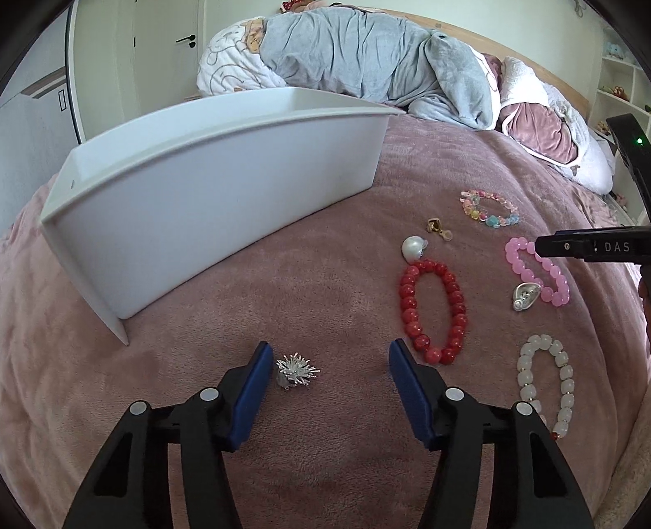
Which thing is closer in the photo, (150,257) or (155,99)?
(150,257)

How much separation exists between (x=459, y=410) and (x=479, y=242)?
0.589ft

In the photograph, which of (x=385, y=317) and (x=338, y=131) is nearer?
(x=385, y=317)

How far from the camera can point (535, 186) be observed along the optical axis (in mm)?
313

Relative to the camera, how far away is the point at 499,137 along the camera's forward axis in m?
0.490

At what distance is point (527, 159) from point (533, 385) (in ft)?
1.857

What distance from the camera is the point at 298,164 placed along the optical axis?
0.170m

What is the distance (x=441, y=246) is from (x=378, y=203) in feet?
0.242

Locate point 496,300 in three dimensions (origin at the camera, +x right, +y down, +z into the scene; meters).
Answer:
(0.124, 0.024, 0.152)

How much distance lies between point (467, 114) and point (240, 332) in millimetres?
796

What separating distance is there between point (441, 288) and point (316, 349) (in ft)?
0.319

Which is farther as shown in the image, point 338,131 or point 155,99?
point 155,99

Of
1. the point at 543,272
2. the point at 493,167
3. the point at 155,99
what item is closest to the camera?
the point at 543,272

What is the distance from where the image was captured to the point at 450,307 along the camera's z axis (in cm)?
15.2

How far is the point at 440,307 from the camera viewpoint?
0.498 ft

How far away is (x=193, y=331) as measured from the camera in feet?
0.418

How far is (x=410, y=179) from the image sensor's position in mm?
279

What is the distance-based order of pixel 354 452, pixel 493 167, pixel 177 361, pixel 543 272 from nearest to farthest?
pixel 354 452 < pixel 177 361 < pixel 543 272 < pixel 493 167

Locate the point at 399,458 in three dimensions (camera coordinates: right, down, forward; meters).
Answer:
(0.034, 0.088, 0.087)

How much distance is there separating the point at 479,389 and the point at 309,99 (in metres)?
0.347

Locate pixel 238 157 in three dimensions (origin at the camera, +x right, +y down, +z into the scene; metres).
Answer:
(-0.050, -0.062, 0.130)

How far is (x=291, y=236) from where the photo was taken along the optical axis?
19.1 centimetres

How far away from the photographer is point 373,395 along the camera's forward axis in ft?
0.361
